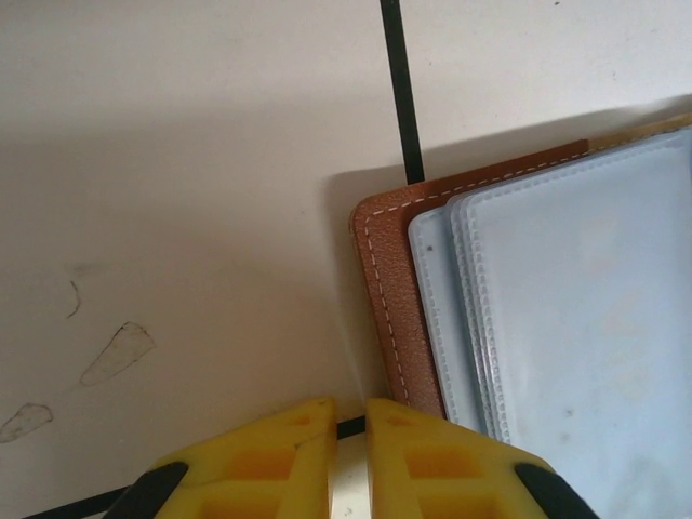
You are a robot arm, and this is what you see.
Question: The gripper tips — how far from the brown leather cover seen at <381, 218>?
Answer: 4.4 cm

